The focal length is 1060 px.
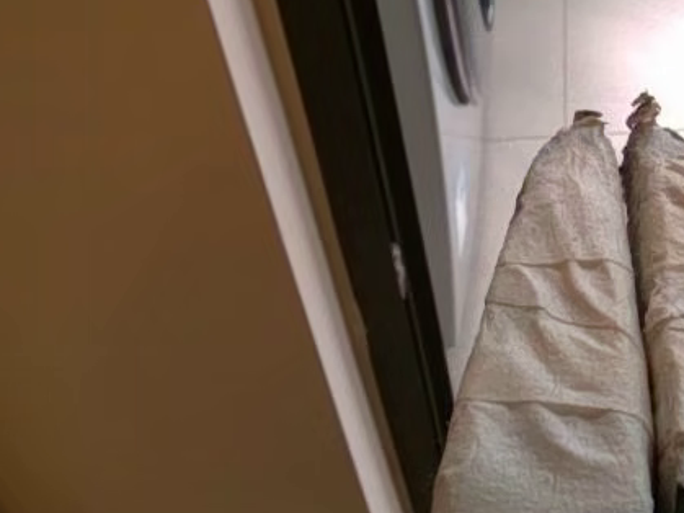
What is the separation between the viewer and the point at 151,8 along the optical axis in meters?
0.499

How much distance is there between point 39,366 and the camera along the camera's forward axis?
675 mm

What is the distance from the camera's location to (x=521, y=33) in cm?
165.4

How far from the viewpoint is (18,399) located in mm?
695

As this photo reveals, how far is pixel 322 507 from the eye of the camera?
78.4 centimetres

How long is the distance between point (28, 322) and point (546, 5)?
1233 mm

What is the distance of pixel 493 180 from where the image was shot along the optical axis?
142.9 cm

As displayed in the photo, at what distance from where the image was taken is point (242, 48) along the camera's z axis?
1.794ft

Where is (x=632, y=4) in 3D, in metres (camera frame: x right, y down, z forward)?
(0.464, -0.404, 1.645)

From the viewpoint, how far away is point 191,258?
23.98 inches

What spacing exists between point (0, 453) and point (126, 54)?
1.087 feet

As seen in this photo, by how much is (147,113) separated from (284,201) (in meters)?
0.100

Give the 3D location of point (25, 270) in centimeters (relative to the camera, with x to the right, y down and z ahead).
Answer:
(-16.7, 0.7, 61.6)

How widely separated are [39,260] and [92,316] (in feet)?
0.158

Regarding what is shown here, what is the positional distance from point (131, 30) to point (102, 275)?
6.43 inches

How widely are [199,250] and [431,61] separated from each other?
0.427m

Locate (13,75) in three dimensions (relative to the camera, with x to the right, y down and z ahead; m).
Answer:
(-0.149, -0.085, 0.526)

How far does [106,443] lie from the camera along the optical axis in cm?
72.8
